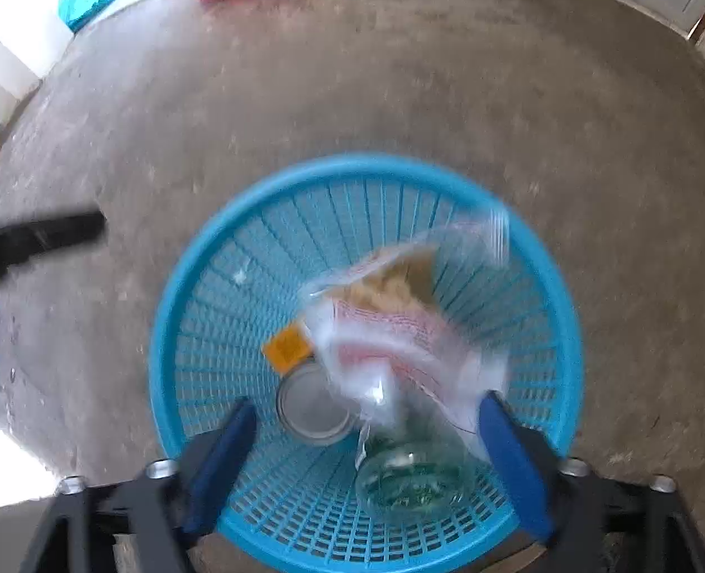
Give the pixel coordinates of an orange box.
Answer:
(288, 347)

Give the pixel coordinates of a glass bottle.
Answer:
(414, 479)

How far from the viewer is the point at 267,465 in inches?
8.76

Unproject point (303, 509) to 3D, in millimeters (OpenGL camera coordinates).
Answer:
(-36, -154, -201)

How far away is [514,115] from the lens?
444 mm

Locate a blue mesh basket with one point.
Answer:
[190,290]

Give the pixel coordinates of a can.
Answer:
[312,406]

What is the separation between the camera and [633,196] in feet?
1.280

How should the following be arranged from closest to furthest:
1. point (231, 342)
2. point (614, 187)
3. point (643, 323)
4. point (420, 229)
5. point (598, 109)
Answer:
point (420, 229)
point (231, 342)
point (643, 323)
point (614, 187)
point (598, 109)

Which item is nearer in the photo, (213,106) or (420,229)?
(420,229)

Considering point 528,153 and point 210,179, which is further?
point 210,179

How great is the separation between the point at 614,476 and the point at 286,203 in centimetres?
49.5

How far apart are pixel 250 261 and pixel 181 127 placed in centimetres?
46.4

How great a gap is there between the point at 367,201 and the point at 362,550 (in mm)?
226

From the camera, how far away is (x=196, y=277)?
20.5 cm

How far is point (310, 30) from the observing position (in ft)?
1.802

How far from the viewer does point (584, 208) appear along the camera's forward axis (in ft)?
1.296

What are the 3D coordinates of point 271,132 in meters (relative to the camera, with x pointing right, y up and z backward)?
(-0.126, 0.240, -0.484)

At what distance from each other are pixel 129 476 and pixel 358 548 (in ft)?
1.404

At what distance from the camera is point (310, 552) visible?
0.522ft

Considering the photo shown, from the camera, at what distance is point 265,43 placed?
555 millimetres
